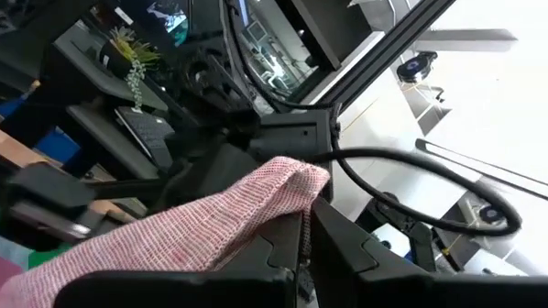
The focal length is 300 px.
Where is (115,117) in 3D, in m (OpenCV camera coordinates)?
(-0.375, -0.085, 0.695)

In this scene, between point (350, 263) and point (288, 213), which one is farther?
point (288, 213)

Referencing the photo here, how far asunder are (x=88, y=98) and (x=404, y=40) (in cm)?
62.2

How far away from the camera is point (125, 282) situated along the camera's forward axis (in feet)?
0.12

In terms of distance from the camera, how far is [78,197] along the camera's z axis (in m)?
0.16

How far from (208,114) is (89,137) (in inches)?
19.57

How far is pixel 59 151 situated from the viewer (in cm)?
63.6

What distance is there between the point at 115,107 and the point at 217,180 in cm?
64.7

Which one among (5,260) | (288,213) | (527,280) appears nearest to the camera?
(527,280)

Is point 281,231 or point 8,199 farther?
point 8,199

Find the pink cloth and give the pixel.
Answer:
(252,201)

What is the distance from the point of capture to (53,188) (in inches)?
6.03

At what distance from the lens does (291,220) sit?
0.08 m

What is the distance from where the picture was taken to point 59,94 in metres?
0.60

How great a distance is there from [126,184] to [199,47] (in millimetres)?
242

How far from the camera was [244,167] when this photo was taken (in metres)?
0.17

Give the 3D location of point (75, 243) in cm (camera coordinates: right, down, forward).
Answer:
(-11.4, 5.1, 16.9)

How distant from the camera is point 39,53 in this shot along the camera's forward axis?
0.37 meters
